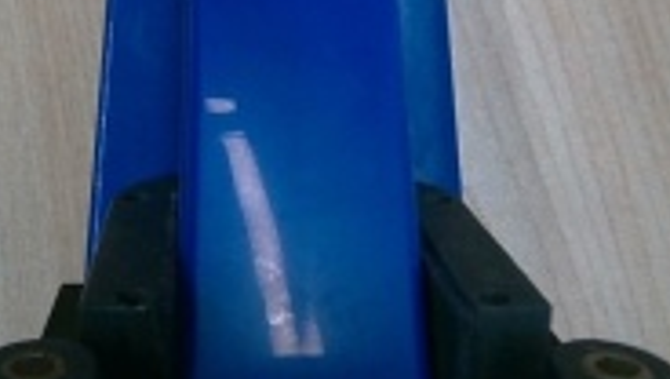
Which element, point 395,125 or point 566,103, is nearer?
point 395,125

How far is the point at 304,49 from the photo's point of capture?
0.088 metres

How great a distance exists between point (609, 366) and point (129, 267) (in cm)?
4.5

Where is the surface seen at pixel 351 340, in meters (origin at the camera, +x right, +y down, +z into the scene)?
(0.001, 0.015, 0.079)

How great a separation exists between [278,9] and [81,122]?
4.7cm

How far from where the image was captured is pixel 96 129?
10.9 centimetres

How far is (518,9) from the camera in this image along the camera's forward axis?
13.3 cm

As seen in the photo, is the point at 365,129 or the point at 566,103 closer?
the point at 365,129

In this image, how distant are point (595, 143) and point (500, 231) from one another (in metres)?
0.021

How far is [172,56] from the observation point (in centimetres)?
10.4

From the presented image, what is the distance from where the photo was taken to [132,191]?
94 millimetres

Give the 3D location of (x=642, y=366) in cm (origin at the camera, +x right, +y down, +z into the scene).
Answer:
(2.6, 1.5, 7.4)

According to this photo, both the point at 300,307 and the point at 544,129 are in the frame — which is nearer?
the point at 300,307

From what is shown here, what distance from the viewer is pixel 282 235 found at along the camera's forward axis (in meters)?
0.082

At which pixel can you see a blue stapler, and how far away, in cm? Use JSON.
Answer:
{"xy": [300, 118], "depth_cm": 8.6}

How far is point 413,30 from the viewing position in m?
0.118

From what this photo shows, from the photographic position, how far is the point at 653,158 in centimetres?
13.3
